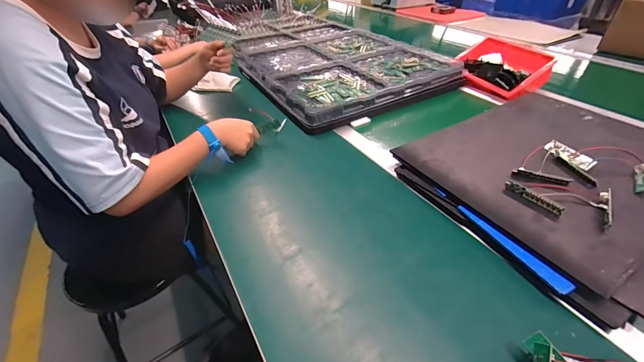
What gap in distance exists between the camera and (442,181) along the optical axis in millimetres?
509

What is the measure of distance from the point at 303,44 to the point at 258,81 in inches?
13.43

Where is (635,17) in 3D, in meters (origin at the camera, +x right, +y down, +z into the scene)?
(1.106, -0.578, 1.029)

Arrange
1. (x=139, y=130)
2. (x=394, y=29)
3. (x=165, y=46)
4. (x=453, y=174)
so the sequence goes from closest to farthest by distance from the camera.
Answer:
(x=453, y=174) < (x=139, y=130) < (x=165, y=46) < (x=394, y=29)

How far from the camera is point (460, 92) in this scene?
36.19 inches

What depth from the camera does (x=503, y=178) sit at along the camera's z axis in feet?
1.681

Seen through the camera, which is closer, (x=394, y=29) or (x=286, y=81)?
(x=286, y=81)

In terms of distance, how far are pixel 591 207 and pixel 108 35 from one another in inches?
38.43

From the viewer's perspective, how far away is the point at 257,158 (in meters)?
0.653

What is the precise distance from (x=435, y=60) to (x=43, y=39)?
96.1cm

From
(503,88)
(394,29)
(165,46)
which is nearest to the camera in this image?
(503,88)

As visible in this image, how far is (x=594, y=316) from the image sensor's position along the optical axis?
0.345 m

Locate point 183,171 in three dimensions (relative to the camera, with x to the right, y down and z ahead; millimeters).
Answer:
(-277, -20, 585)

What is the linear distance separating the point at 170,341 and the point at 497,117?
129.4cm

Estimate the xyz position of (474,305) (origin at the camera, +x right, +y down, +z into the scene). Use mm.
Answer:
(195, 159, 372)

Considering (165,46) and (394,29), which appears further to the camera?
(394,29)

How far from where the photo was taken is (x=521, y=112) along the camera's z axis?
27.35 inches

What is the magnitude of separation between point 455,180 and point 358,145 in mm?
239

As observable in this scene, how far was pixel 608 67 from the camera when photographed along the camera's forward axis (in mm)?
1120

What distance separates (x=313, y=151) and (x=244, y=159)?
0.506ft

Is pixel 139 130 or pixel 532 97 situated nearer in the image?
pixel 139 130

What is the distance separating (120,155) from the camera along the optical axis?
1.628ft

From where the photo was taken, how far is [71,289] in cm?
70.2
